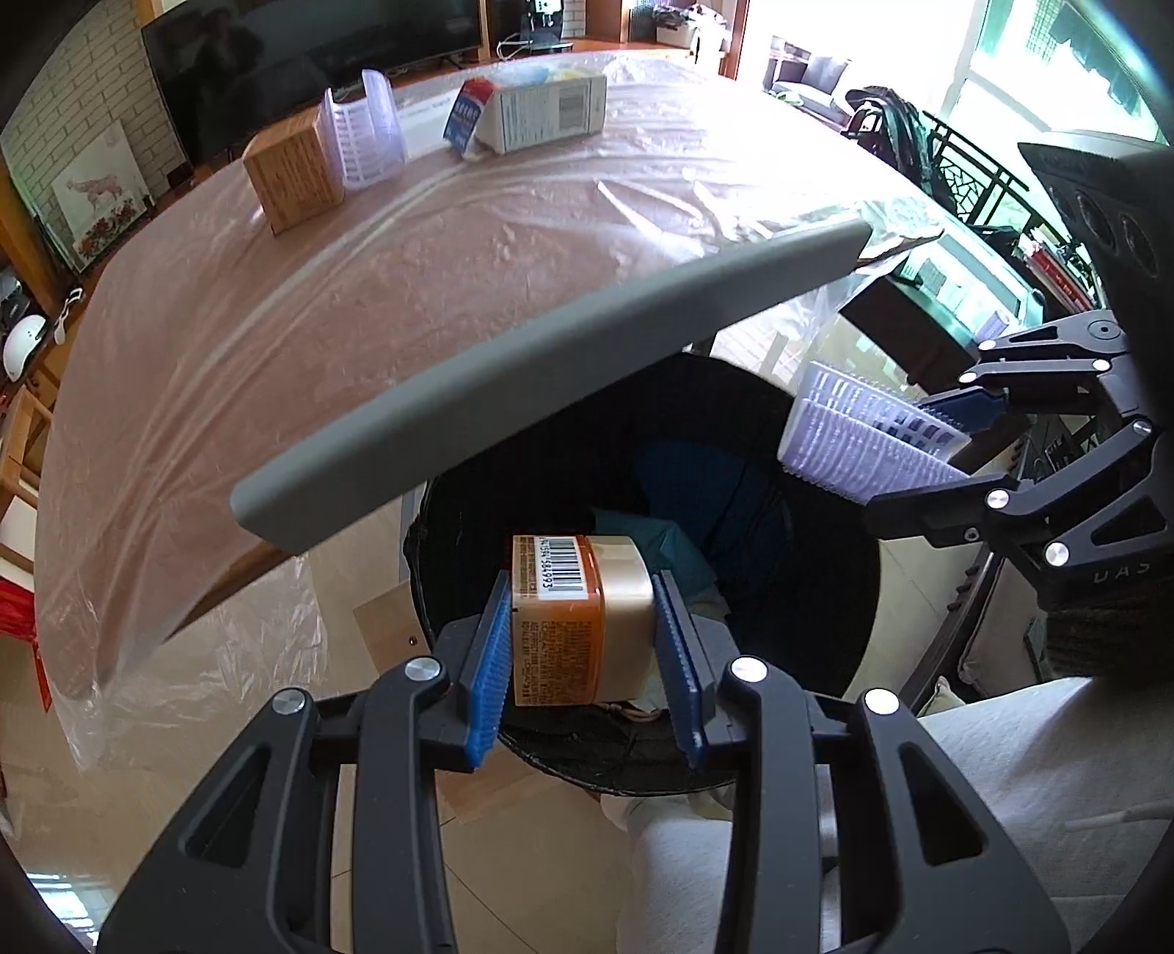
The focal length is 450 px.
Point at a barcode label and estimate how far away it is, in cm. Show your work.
Location: (556, 555)
Edges: (536, 569), (583, 566)
Apparent span = √((583 - 536)² + (569 - 566)²) = 47 px
True span ≈ 1.2 cm
Depth = focal length · true span / apparent span = 450 · 1.2 / 47 = 11.5 cm
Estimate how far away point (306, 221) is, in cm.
19.2
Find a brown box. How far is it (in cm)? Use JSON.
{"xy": [291, 160], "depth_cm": 15.6}
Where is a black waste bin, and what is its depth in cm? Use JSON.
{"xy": [800, 577], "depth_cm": 25.9}
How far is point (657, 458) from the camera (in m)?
0.306
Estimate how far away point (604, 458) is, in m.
0.300
